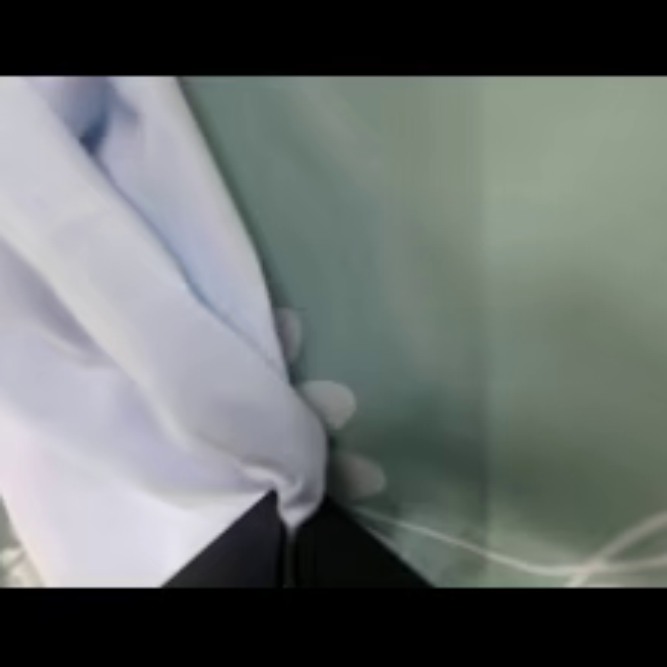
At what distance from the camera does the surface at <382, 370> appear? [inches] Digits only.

5.8

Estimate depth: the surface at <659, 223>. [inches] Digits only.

4.1

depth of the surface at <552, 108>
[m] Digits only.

0.105

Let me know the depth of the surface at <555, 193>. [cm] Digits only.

11.0

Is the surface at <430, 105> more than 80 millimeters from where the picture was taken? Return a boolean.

true

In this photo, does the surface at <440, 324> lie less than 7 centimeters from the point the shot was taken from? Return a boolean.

false

